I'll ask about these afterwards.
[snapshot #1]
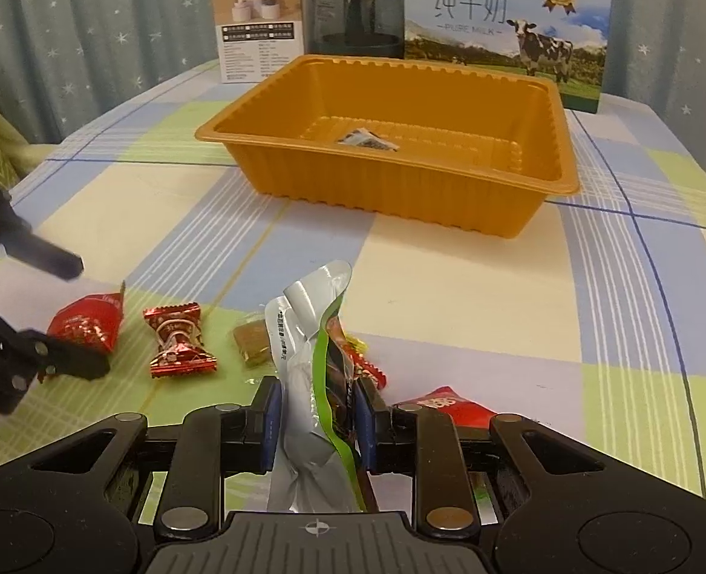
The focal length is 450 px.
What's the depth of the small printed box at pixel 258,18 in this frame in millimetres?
547

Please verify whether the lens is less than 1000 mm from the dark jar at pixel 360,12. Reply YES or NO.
YES

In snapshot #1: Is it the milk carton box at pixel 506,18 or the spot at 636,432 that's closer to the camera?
spot at 636,432

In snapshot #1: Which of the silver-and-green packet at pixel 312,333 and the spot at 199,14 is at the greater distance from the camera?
spot at 199,14

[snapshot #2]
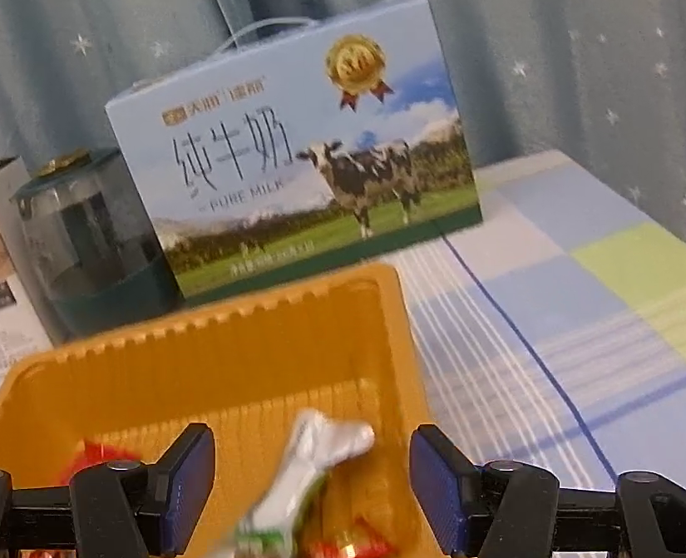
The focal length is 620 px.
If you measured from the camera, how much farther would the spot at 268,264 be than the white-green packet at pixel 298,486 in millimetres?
243

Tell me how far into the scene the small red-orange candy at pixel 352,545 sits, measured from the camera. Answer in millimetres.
264

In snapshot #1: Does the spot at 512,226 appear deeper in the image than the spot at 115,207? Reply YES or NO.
NO

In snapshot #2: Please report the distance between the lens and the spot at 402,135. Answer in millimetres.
503

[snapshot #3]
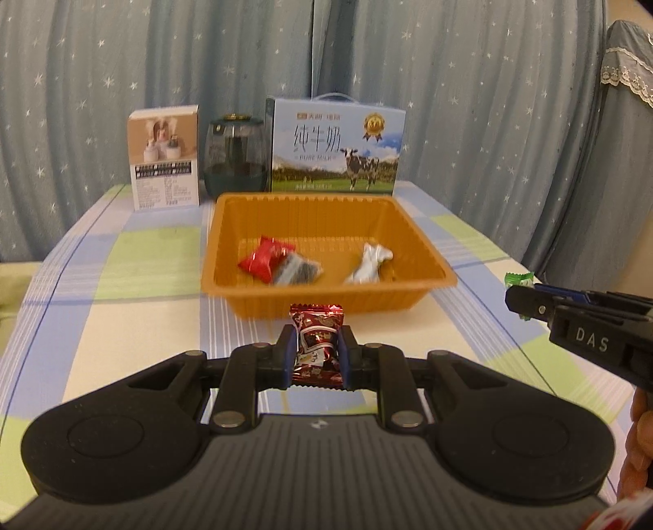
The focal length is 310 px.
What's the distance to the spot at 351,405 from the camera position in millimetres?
249

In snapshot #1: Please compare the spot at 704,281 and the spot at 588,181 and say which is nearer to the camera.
spot at 704,281

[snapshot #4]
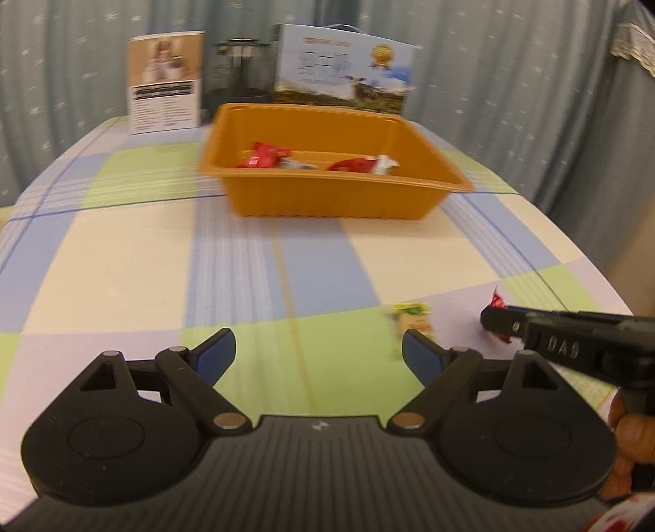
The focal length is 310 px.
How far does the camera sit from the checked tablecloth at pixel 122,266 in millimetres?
222

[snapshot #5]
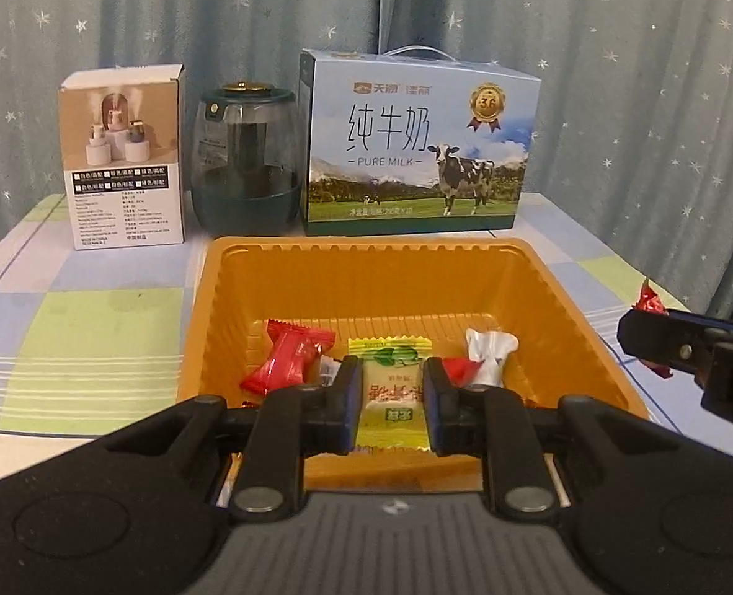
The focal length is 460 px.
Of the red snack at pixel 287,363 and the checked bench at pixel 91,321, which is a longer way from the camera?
checked bench

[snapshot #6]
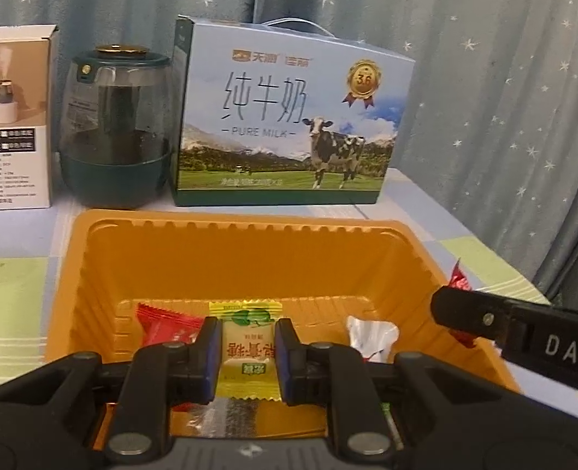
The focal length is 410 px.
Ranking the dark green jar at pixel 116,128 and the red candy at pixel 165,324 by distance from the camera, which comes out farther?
dark green jar

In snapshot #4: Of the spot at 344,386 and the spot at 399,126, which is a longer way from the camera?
spot at 399,126

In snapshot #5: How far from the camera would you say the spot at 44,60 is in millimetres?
497

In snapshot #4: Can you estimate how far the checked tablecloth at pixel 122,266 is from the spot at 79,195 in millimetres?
173

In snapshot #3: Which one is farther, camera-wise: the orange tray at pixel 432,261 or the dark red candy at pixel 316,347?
orange tray

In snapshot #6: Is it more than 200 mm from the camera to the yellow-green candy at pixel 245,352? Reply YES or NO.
NO

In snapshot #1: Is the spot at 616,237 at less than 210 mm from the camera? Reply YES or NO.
NO

